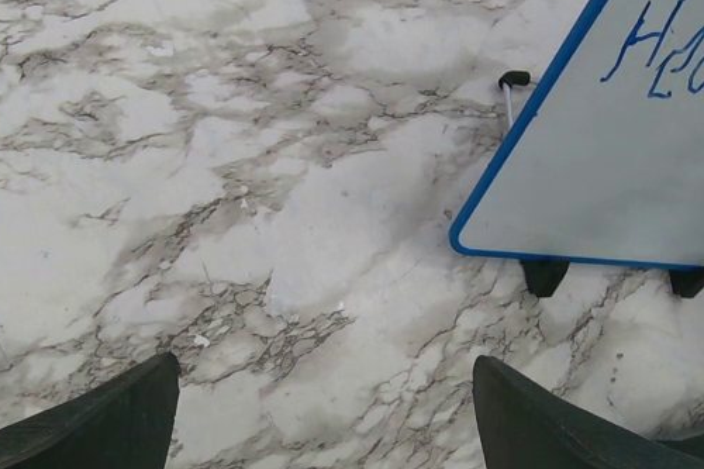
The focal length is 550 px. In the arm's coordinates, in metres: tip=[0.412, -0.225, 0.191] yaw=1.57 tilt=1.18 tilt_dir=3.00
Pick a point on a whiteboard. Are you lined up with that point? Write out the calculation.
Whiteboard: at (646, 154)
Spot straight below the gripper: (234, 414)
Gap right in the picture ≈ 0.205 m
Gap up in the picture ≈ 0.140 m
Picture right, in the arm's axes = (cos(yaw), sin(yaw)) = (cos(1.57), sin(1.57)) = (0.001, 1.000)
Picture up, in the arm's axes = (-sin(yaw), cos(yaw)) = (-1.000, 0.001)
Move = gap right · picture right + gap up · picture up = 0.205 · (0.001, 1.000) + 0.140 · (-1.000, 0.001) = (-0.140, 0.205) m
Goal = tip + move = (0.412, -0.225) + (-0.140, 0.205) = (0.272, -0.020) m
Distance to move = √((-0.140)² + 0.205²) = 0.248 m
Lined up (within 0.02 m)? 0.248 ≥ 0.02, so no
